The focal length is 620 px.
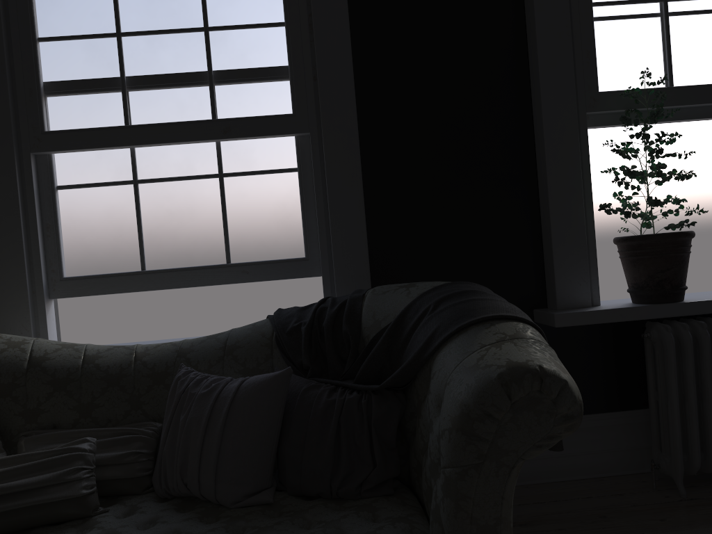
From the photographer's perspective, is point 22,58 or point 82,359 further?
point 22,58

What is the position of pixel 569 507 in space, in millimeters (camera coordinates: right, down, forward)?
(1010, 1076, 2911)

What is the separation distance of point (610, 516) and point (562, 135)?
71.8 inches

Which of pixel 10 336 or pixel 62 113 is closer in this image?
pixel 10 336

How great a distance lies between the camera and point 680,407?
302 cm

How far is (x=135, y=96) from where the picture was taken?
120 inches

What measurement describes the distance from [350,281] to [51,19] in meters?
1.95

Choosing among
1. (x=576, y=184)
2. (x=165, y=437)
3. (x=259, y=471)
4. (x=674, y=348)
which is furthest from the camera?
(x=576, y=184)

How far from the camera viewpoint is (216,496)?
2.06 meters

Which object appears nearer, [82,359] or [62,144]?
[82,359]

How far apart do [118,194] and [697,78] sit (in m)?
3.03

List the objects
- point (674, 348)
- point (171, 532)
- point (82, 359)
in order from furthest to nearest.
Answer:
point (674, 348), point (82, 359), point (171, 532)

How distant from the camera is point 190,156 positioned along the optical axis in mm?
3121

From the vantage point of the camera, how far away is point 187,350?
259cm

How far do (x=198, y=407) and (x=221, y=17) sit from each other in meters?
1.97

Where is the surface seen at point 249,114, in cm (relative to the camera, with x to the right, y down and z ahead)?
(-53, -82, 308)

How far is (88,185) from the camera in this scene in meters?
3.09

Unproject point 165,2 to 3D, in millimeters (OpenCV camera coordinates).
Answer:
(-943, -1369, 3047)

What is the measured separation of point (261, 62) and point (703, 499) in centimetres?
298

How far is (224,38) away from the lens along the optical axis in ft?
10.1

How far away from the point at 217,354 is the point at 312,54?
157 cm

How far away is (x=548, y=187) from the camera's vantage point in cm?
311

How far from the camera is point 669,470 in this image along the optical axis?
298 centimetres
